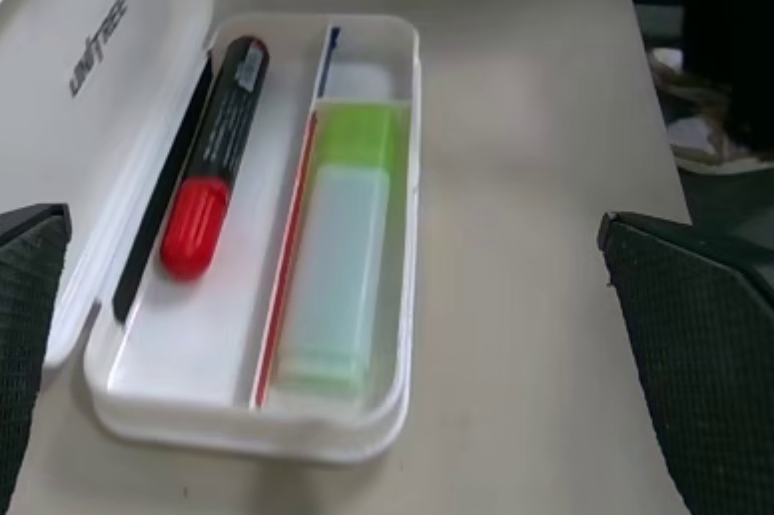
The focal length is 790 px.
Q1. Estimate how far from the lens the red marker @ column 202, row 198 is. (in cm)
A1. 25.8

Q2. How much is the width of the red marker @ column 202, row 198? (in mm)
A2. 17

